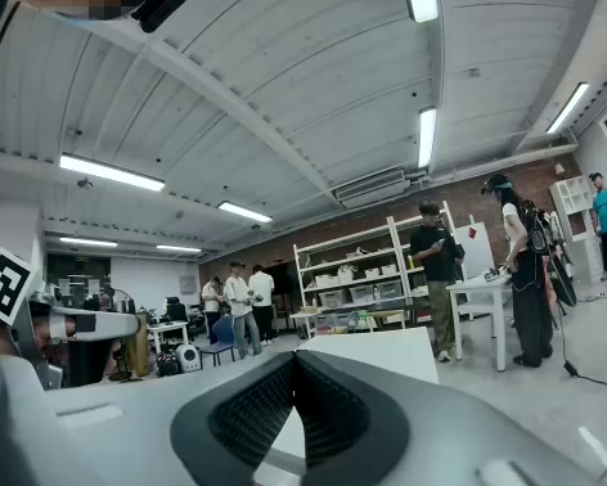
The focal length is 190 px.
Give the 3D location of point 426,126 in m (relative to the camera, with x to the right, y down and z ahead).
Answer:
(1.379, -1.332, 1.835)

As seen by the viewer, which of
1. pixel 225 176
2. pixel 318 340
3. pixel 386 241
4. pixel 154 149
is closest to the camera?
pixel 318 340

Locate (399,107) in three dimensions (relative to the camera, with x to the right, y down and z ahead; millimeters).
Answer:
(1147, -1645, 1973)

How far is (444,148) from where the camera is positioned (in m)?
2.806

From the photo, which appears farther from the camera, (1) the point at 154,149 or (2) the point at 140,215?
(2) the point at 140,215

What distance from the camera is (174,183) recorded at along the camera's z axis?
2.566 m

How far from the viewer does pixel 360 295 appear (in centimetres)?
322.3

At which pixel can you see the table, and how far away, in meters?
(385, 349), 0.651 meters

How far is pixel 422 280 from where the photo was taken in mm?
2972

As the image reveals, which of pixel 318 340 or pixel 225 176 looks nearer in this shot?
pixel 318 340

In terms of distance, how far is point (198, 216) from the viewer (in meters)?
3.796

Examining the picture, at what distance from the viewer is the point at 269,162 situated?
2681mm

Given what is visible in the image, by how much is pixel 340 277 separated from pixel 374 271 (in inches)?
24.76

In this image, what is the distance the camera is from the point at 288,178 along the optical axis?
3.164 metres

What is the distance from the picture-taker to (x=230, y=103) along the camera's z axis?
1.489m

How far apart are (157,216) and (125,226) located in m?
0.950

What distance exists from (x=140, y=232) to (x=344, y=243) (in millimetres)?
4634

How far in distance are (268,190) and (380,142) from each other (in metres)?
2.009
